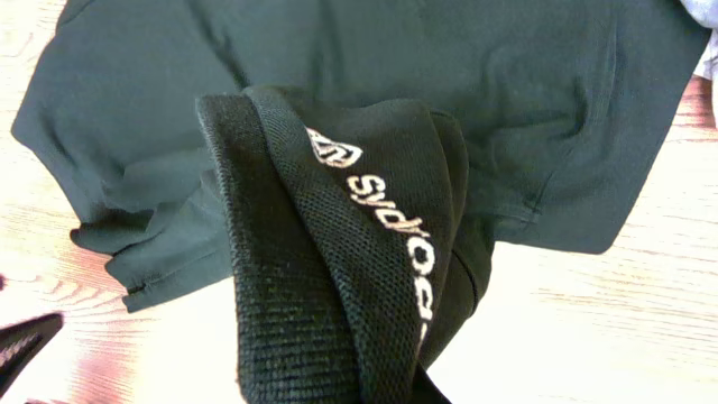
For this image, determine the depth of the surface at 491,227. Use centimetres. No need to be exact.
29 centimetres.
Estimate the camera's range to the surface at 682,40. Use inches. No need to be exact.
9 inches.
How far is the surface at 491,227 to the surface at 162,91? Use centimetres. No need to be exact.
33 centimetres.
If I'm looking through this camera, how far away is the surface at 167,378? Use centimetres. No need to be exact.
43 centimetres.
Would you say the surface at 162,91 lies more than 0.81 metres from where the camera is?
No.
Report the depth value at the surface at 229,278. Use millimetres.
374 millimetres.
